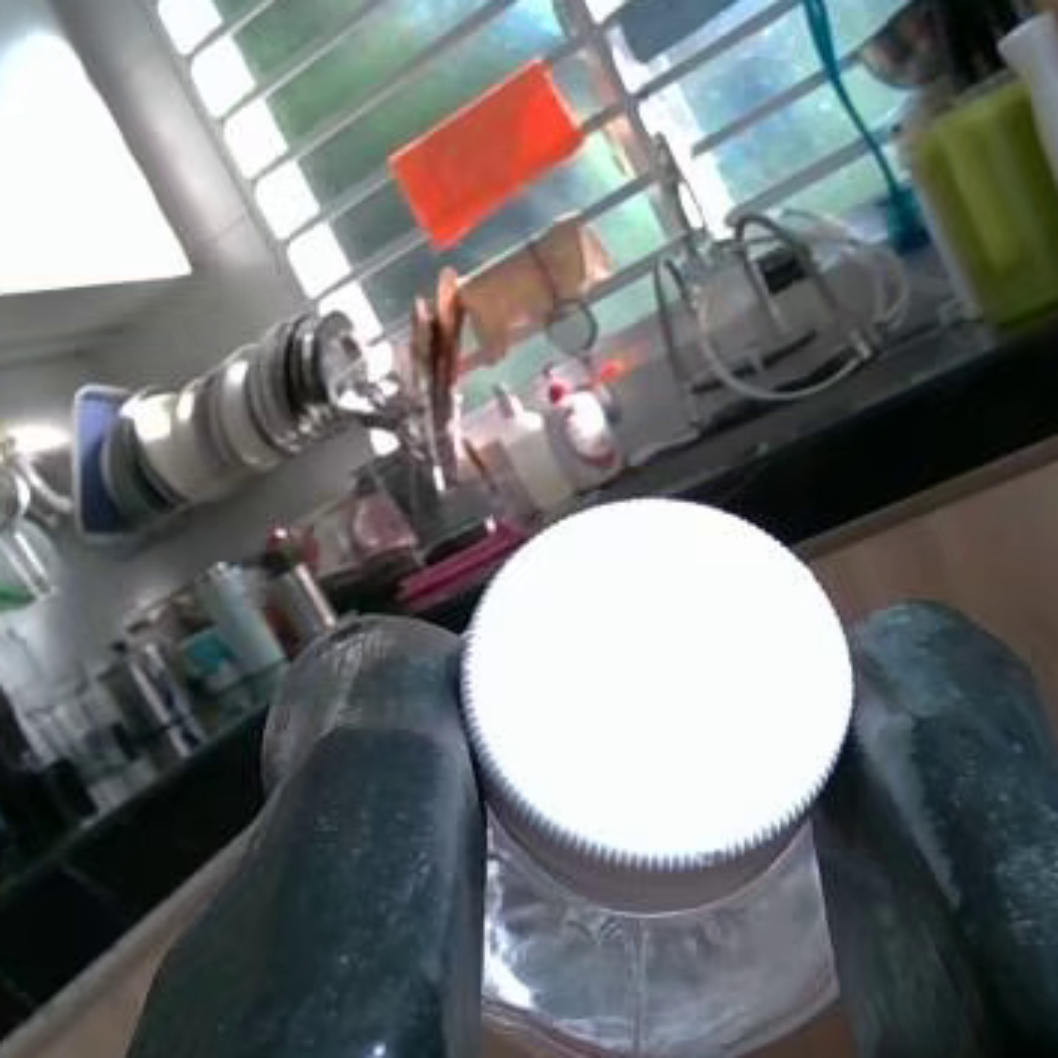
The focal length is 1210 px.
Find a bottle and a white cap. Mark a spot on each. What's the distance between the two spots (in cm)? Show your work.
Bottle: at (656, 766), depth: about 8.3 cm
White cap: at (656, 667), depth: about 8.7 cm
Offset across the image: about 0.7 cm
Depth offset = 8.7 - 8.3 = 0.4 cm
Total distance = sqrt(offset across the image^2 + depth offset^2) = sqrt(0.7^2 + 0.4^2) = 0.8 cm
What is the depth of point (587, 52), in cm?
159.1
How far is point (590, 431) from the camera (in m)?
1.69
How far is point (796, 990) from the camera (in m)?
0.11
